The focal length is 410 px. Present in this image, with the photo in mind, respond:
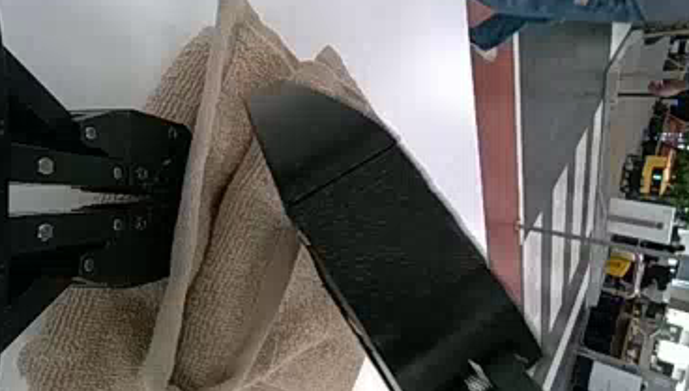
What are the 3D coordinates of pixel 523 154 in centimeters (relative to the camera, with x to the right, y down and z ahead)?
(144.5, -33.3, 325.0)

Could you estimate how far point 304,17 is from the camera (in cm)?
25.8

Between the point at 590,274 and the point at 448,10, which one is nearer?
the point at 448,10

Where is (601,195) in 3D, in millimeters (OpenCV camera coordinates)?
(4149, 0, 6439)

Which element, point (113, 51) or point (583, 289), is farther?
point (583, 289)

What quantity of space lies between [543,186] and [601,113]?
272.0 cm

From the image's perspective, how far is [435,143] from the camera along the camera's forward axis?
16.06 inches

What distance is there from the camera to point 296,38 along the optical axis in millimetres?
256

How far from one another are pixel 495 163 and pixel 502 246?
0.801m

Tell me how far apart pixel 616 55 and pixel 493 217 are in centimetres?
464.7

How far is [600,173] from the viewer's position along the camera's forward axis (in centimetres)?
609.3

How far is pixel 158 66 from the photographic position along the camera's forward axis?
196 millimetres

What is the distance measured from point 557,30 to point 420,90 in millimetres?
3845

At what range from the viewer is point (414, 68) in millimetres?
360

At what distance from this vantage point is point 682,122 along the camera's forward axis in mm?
8540

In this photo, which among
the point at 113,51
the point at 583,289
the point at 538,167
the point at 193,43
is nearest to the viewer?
the point at 113,51

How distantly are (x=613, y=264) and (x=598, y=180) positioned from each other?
8.170ft

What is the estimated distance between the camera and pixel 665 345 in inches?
305.24

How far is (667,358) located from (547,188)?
6444 millimetres

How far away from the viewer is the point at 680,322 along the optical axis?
25.515 ft

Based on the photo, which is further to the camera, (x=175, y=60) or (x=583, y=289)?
(x=583, y=289)

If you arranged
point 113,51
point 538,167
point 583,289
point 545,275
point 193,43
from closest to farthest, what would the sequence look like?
point 113,51 < point 193,43 < point 538,167 < point 545,275 < point 583,289

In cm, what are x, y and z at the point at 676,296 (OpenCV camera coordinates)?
(668.2, 203.3, 797.5)
